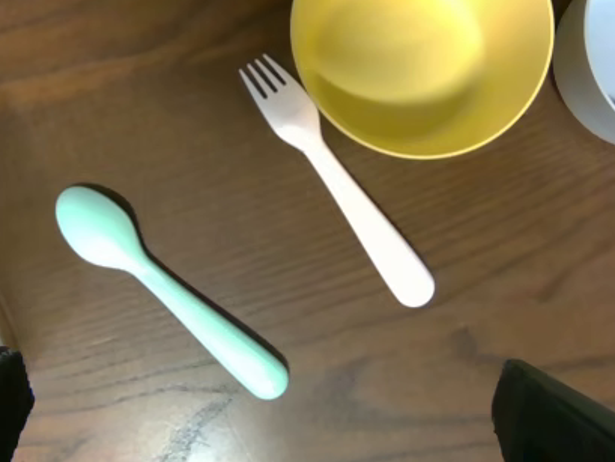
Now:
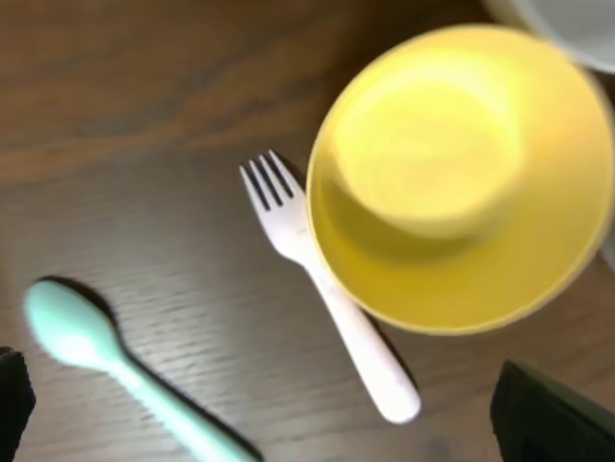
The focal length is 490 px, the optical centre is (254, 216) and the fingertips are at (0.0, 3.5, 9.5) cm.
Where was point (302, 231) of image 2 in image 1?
[299, 120]
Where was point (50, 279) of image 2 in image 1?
[79, 185]
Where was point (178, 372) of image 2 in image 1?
[200, 271]
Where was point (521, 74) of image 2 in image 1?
out of view
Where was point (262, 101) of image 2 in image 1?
[252, 17]
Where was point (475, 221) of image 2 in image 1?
[452, 97]
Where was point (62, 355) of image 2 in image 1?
[90, 256]
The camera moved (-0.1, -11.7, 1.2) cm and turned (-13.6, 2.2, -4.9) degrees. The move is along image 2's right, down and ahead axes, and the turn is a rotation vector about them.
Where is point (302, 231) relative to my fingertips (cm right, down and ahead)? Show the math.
In image 1: (299, 120)
Lens distortion: small
Corrected for the turn = (299, 120) rotated by (13.6, -2.2, 4.9) degrees = (297, -5)
Disparity in y = -5 - 231 = -236 px
Pixels from centre = -5 - 216 = -221 px
Depth = (focal length × move down - pixels from centre × move ahead) / disparity = (490 × (-11.7) - (-221) × 1.2) / (-236) = (-5733 - (-265.2)) / (-236) = -5467.8 / (-236) = 23.2 cm
Right of the camera = (x - centre x) × depth / focal length = (302 - 254) × 23.2 / 490 = 2.3 cm
Down from the camera = (y - centre y) × depth / focal length = (231 - 216) × 23.2 / 490 = 0.7 cm
Offset = (right, down, depth) - fingertips = (2.3, 0.7, 23.2) - (0.0, 3.5, 9.5) = (2.3, -2.8, 13.7) cm
Would the fingertips close on that exact spot? no
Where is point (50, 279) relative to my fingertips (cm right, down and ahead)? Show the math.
In image 1: (79, 185)
Lens distortion: small
Corrected for the turn = (79, 185) rotated by (13.6, -2.2, 4.9) degrees = (57, 46)
Disparity in y = 46 - 279 = -233 px
Pixels from centre = 46 - 216 = -170 px
Depth = (focal length × move down - pixels from centre × move ahead) / disparity = (490 × (-11.7) - (-170) × 1.2) / (-233) = (-5733 - (-204)) / (-233) = -5529 / (-233) = 23.7 cm
Right of the camera = (x - centre x) × depth / focal length = (50 - 254) × 23.7 / 490 = -9.9 cm
Down from the camera = (y - centre y) × depth / focal length = (279 - 216) × 23.7 / 490 = 3.0 cm
Offset = (right, down, depth) - fingertips = (-9.9, 3.0, 23.7) - (0.0, 3.5, 9.5) = (-9.9, -0.5, 14.2) cm
Would the fingertips close on that exact spot? no
